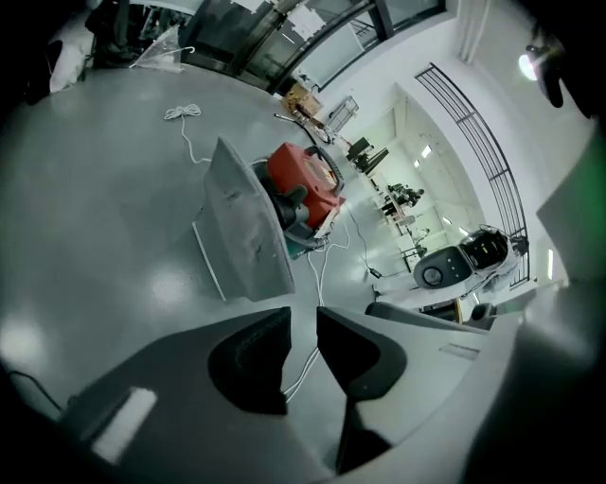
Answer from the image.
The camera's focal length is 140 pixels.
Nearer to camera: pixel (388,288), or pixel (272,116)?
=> pixel (388,288)
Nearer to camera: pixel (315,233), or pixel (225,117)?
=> pixel (315,233)
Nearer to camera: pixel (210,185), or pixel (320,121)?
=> pixel (210,185)
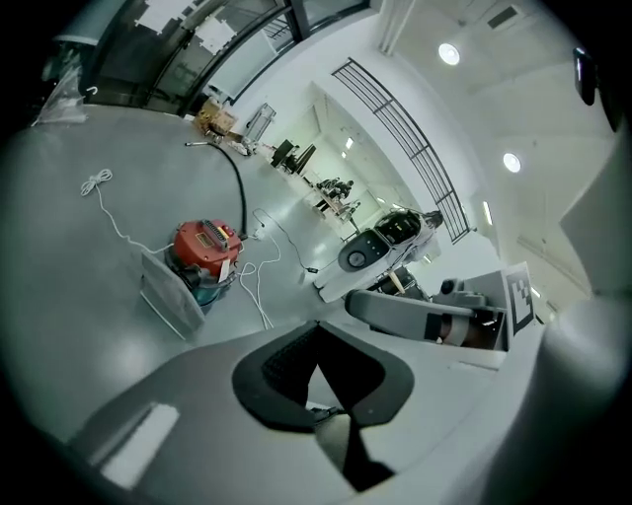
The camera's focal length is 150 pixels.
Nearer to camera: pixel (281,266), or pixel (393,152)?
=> pixel (281,266)
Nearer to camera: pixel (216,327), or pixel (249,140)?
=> pixel (216,327)
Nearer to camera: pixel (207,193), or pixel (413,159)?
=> pixel (207,193)
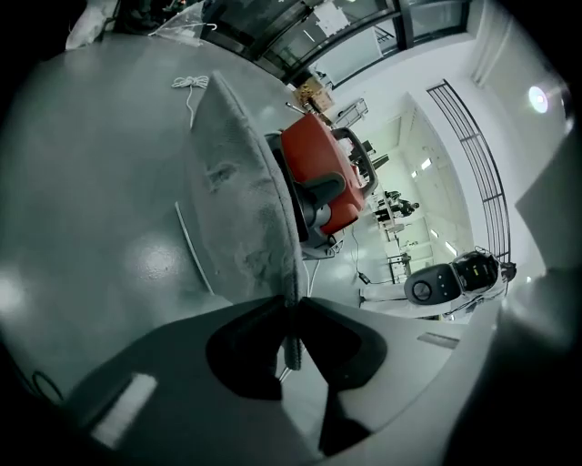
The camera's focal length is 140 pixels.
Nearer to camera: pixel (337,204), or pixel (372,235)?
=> pixel (337,204)
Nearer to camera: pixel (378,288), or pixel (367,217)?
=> pixel (378,288)
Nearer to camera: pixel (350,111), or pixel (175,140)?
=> pixel (175,140)
